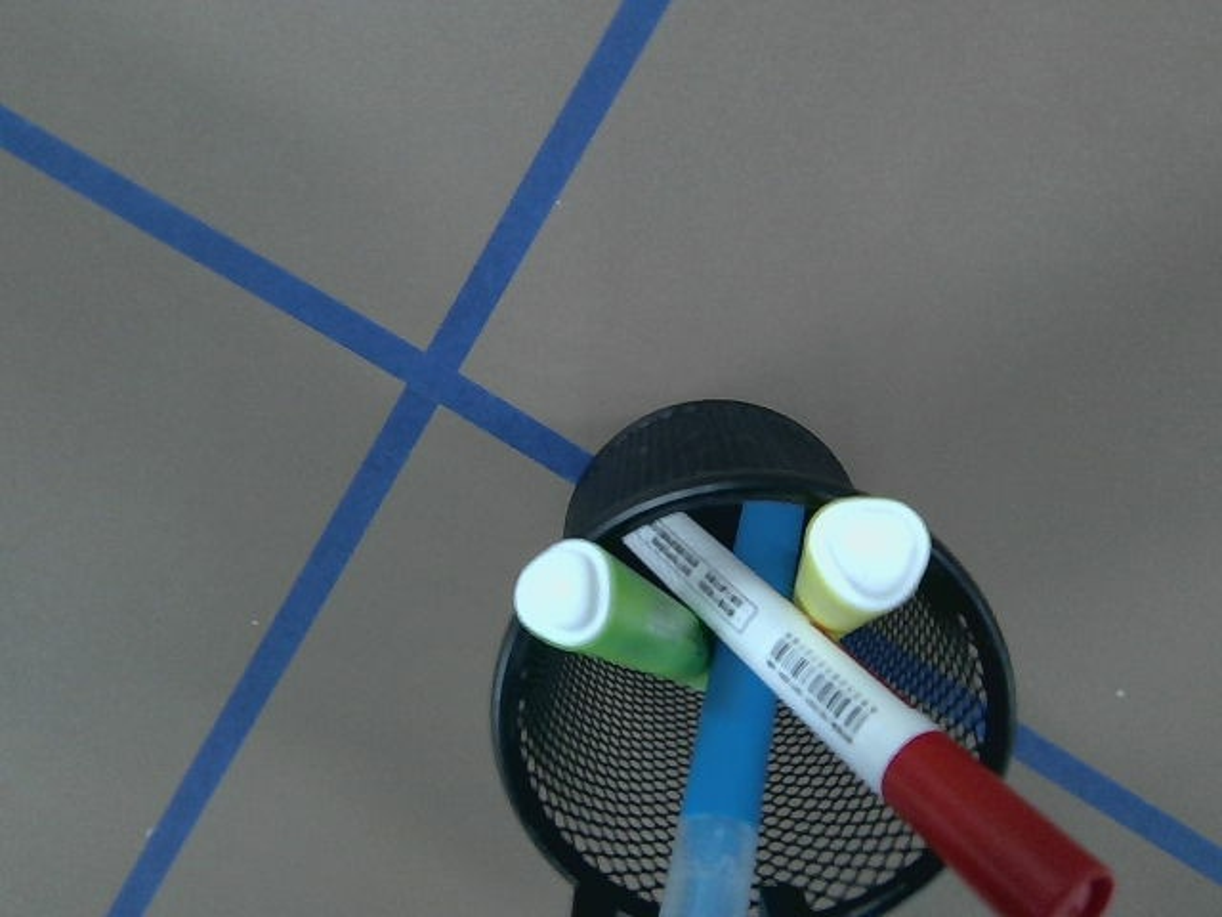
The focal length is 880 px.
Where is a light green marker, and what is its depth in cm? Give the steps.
Pixel: (579, 597)
Endpoints: (603, 658), (629, 570)
Size in pixels = sqrt((629 - 603)^2 + (658 - 570)^2) = 92 px
Real size: about 1.4 cm
Depth = focal length * real size / size in pixels = 880 * 1.4 / 92 = 13.4 cm
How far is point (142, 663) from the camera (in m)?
0.26
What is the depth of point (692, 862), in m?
0.14
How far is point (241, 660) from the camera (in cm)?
25.7
